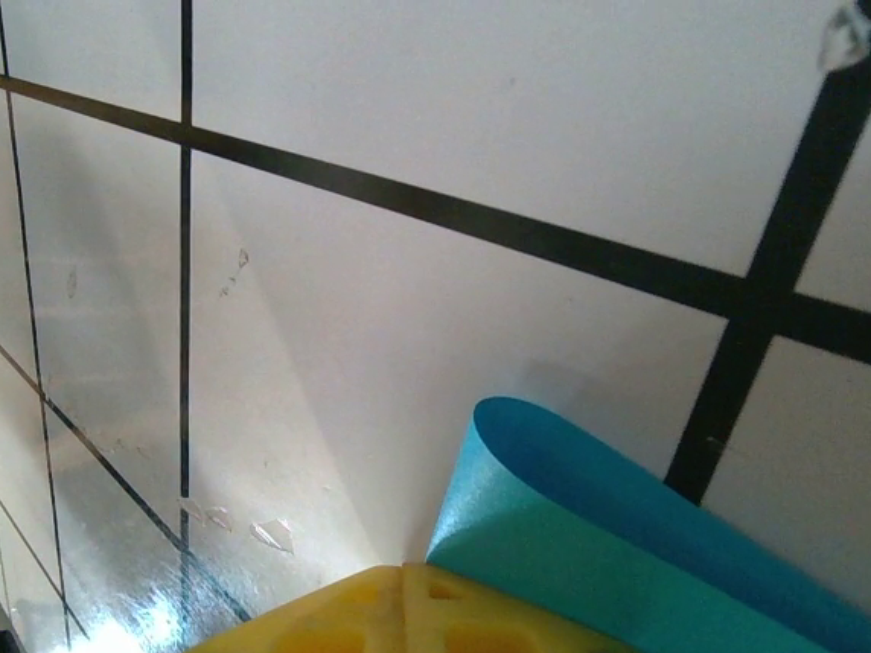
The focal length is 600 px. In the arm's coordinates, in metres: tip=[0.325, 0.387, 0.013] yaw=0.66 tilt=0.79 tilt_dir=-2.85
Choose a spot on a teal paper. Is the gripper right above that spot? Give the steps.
Teal paper: pixel (553, 521)
Where the gripper would land: (412, 587)
Offset right in the picture ≈ 0.024 m
Offset up in the picture ≈ 0.019 m
Picture right, in the arm's axes = (cos(yaw), sin(yaw)) = (cos(0.66), sin(0.66)) = (0.790, 0.613)
Picture up, in the arm's axes = (-sin(yaw), cos(yaw)) = (-0.613, 0.790)
Move = offset right · picture right + offset up · picture up = 0.024 · (0.790, 0.613) + 0.019 · (-0.613, 0.790) = (0.007, 0.030) m
Goal = tip + move = (0.325, 0.387) + (0.007, 0.030) = (0.332, 0.417) m
Length of the move = √(0.007² + 0.030²) = 0.031 m
Lined up (within 0.02 m)? 0.031 ≥ 0.02, so no
